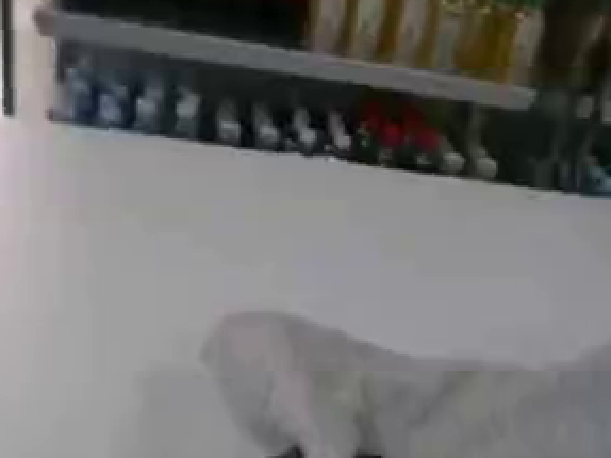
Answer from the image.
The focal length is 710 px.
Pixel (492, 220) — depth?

Somewhere near 505 mm.

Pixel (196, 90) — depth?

Somewhere near 1423 mm.

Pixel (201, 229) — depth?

Somewhere near 404 mm.

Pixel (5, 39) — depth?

Somewhere near 1101 mm.

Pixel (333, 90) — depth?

Somewhere near 1513 mm.

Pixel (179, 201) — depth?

Somewhere near 432 mm.

